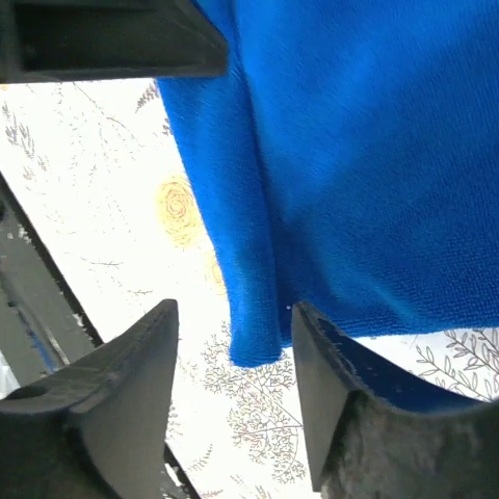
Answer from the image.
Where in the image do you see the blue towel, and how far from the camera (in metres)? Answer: (437, 156), 0.14 m
